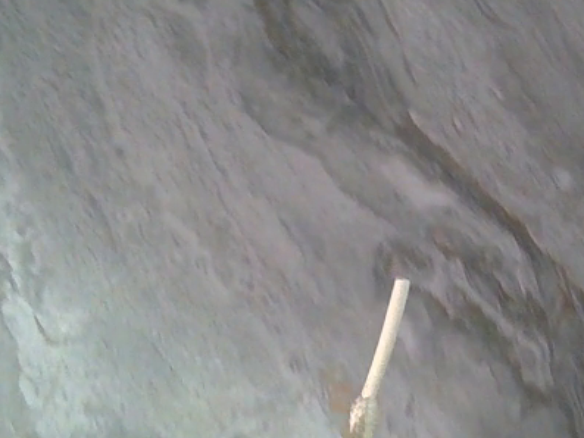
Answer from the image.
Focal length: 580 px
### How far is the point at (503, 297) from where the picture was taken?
0.254 m

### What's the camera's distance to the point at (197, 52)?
0.246 m

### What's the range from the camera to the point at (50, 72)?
0.230 m

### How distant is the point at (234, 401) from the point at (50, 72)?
0.142 m

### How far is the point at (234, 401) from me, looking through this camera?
0.217 m

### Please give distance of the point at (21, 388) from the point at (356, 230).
0.139 m

